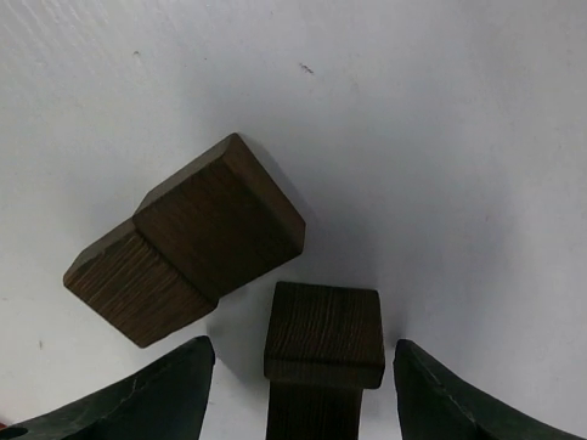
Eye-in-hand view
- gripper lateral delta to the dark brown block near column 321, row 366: right 0.6cm
